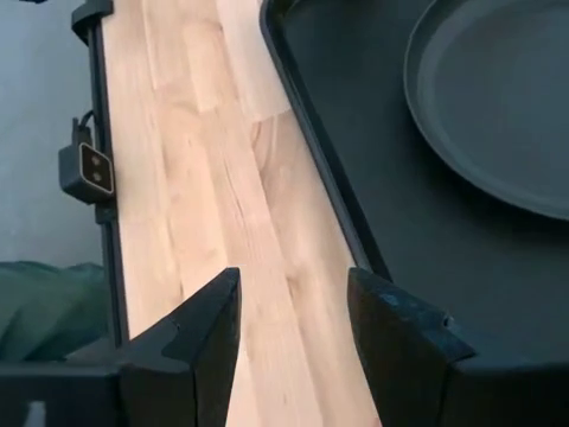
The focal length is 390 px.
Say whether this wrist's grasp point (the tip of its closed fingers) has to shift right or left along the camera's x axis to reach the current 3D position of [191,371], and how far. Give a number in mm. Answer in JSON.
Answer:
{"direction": "left", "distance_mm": 18}

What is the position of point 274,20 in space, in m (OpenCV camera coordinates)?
(-0.011, -0.205, 0.410)

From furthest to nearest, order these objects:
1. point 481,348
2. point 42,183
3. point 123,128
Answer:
point 42,183 > point 123,128 > point 481,348

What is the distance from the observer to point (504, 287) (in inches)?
11.22

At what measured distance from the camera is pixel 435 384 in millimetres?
65

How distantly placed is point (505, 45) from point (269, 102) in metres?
0.215

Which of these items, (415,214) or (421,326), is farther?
(415,214)

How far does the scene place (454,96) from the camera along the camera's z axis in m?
0.334

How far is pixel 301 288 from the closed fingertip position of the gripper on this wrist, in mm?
212

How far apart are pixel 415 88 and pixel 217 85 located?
0.660 feet

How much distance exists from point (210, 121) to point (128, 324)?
213mm

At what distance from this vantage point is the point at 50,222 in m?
1.468

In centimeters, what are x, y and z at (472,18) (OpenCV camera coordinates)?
(16.5, -17.2, 34.8)

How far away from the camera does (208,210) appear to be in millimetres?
359

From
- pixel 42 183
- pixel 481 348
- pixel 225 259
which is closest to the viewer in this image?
pixel 481 348

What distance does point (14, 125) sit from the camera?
171.2 centimetres

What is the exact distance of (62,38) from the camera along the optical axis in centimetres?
185.5

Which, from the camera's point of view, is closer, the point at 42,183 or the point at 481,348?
the point at 481,348

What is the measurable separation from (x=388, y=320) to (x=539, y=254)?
10.40 inches

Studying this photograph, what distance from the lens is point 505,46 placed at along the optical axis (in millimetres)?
344

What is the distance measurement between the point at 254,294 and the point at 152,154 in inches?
7.36

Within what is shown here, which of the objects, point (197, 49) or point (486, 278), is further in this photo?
point (197, 49)

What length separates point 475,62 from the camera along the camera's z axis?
34.3cm

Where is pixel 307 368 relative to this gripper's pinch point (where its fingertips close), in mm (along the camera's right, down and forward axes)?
(13, 99, 185)

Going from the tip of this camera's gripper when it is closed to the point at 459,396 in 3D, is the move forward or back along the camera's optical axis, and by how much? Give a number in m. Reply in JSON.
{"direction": "back", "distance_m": 0.050}

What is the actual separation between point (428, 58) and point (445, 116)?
5.5 centimetres

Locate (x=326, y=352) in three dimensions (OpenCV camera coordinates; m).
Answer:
(0.032, 0.107, 0.296)
